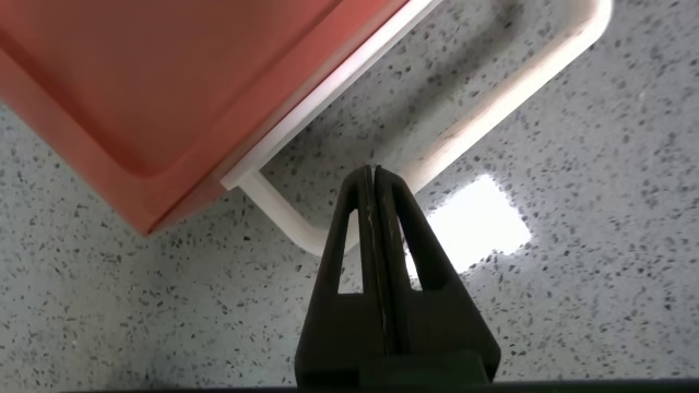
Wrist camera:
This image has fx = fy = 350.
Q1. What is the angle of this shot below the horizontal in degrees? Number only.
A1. 79

